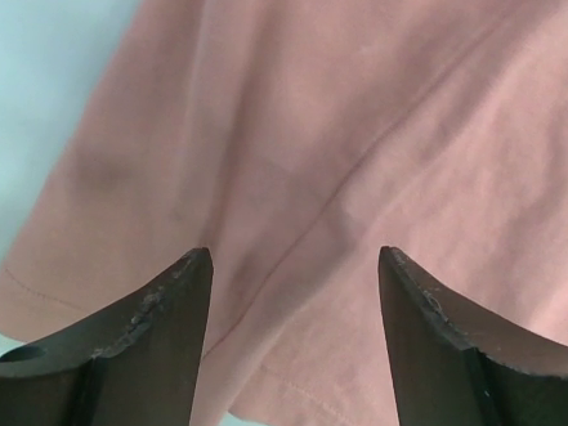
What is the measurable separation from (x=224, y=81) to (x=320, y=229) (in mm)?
59

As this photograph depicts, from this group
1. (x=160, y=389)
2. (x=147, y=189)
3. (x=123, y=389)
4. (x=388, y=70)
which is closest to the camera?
(x=123, y=389)

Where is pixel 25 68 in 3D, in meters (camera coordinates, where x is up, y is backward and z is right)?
(0.048, -0.164, -0.086)

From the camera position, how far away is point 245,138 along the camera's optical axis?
0.534ft

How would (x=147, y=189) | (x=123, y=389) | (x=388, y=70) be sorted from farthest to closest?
1. (x=147, y=189)
2. (x=388, y=70)
3. (x=123, y=389)

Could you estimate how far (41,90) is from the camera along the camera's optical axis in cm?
16.7

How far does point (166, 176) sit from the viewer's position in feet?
0.570

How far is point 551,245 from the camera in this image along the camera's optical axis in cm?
16.2

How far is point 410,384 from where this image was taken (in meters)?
0.111

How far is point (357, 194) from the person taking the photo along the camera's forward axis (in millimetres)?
166

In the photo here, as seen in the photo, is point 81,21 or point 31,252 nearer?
point 81,21

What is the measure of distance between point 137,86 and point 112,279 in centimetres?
8.0

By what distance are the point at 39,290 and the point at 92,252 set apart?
3.4 cm

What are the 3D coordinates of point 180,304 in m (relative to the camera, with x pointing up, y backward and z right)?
(-0.021, -0.113, -0.023)

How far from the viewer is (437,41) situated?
13.9 cm

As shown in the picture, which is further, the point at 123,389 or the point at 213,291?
the point at 213,291

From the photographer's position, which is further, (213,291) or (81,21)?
(213,291)

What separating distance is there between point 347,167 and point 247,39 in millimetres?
51

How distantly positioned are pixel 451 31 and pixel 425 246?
0.234ft

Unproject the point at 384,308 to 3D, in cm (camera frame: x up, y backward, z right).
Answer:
(-2.7, -14.2, 2.9)

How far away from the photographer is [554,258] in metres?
0.164

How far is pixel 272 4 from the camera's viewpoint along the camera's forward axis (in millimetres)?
142

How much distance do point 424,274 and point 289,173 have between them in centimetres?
6.4
